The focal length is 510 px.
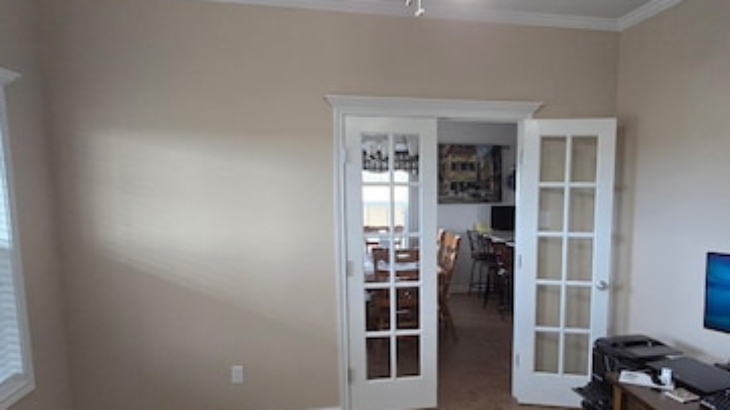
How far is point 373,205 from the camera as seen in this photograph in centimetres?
337

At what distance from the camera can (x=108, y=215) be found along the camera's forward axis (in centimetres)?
327

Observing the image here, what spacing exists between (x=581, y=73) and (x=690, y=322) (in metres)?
1.79

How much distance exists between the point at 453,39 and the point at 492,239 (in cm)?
329

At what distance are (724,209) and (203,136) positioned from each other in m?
2.95

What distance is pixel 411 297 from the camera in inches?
136

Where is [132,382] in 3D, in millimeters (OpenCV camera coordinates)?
(-1358, 1094, 3316)

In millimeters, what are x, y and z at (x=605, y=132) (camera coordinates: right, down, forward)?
(1588, -480, 3150)

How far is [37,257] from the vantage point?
3.05m

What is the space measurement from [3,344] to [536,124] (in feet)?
10.3

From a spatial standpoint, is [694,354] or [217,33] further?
[217,33]

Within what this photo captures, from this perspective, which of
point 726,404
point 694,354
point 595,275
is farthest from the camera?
point 595,275

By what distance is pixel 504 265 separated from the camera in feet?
19.4

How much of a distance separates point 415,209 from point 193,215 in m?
1.34

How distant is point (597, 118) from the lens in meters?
3.28

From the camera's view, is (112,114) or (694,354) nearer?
(694,354)

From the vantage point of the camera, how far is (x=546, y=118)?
3.36m

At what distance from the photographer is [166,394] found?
3327mm

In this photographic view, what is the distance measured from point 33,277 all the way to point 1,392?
60cm

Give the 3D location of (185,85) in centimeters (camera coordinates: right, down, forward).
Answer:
(-98, -67, 326)

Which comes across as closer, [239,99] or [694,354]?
[694,354]

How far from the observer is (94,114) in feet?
10.6

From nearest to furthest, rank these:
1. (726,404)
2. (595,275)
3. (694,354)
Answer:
(726,404) < (694,354) < (595,275)
